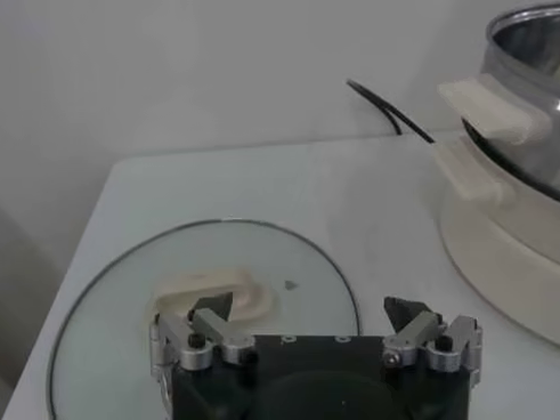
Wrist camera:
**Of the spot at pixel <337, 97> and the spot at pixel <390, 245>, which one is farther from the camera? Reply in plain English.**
That's the spot at pixel <337, 97>.

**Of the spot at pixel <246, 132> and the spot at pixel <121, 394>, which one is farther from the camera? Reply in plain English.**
That's the spot at pixel <246, 132>.

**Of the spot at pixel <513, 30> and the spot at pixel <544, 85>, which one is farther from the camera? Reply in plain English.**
That's the spot at pixel <513, 30>.

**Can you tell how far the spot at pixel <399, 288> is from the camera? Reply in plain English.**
Estimated at 38.5cm.

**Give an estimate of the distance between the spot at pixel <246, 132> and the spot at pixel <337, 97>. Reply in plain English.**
About 14.7cm apart.

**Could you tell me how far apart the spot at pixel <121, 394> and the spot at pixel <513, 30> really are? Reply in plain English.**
Looks like 48.3cm.

